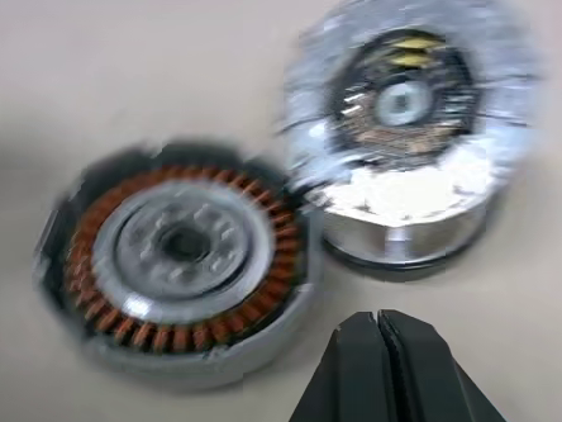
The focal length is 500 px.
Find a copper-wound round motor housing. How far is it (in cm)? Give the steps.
Position in the image: (179, 255)
Endpoints: (56, 207), (303, 314)
Apparent size = √((303 − 56)² + (314 − 207)²) = 269 px
Physical size ≈ 9.1 cm
Distance = focal length × physical size ÷ apparent size = 500 × 9.1 ÷ 269 = 16.9 cm
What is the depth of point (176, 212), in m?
0.175
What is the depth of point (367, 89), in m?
0.180
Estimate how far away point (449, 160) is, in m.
0.167
